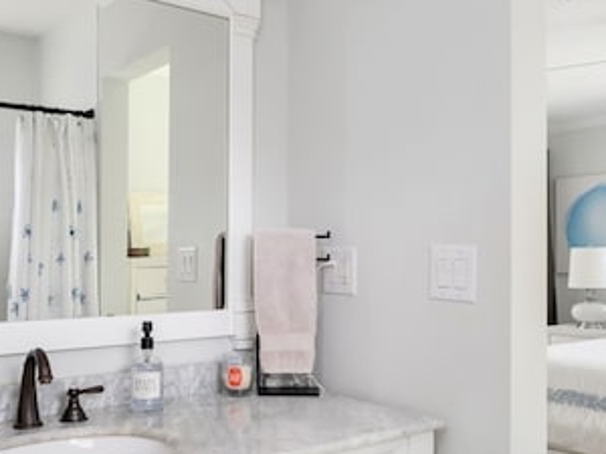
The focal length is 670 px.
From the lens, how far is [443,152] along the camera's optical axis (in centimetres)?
153

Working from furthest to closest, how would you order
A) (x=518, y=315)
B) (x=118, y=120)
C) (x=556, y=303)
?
(x=556, y=303) > (x=118, y=120) > (x=518, y=315)

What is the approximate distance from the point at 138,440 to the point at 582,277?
171 inches

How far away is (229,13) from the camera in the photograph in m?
1.88

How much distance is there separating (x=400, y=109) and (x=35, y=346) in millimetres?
1022

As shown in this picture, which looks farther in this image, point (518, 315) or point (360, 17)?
point (360, 17)

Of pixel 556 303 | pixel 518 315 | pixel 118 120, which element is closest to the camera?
pixel 518 315

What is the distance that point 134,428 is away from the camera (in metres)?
1.39

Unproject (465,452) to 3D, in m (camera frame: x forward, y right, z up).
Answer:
(1.45, 0.35, -0.50)

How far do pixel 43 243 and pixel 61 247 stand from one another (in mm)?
45

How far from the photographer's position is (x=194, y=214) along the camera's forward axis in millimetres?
1807

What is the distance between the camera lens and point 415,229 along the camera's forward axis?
1586mm

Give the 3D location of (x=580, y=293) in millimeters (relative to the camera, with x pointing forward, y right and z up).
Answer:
(5849, 2366, -583)

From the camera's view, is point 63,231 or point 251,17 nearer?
point 63,231

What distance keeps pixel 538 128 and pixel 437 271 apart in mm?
367

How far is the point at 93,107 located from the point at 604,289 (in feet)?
16.2

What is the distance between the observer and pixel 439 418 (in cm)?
150

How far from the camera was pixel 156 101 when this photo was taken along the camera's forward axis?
5.79 feet

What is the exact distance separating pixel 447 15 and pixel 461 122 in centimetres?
25

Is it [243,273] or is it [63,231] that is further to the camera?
[243,273]

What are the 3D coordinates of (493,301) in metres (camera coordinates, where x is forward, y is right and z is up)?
(1.40, 0.39, -0.16)

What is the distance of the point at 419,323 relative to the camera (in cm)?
157

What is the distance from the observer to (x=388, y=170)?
166cm
